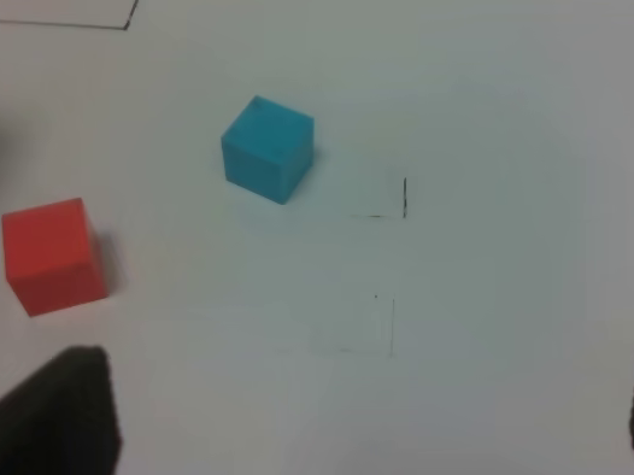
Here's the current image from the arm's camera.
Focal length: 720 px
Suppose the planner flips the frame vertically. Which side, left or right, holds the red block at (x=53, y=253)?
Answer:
left
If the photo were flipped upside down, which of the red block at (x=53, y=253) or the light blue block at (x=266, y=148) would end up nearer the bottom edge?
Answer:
the light blue block
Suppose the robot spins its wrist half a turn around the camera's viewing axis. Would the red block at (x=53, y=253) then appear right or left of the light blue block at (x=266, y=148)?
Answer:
right
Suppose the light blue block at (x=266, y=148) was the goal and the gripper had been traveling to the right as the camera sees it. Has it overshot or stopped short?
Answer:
overshot
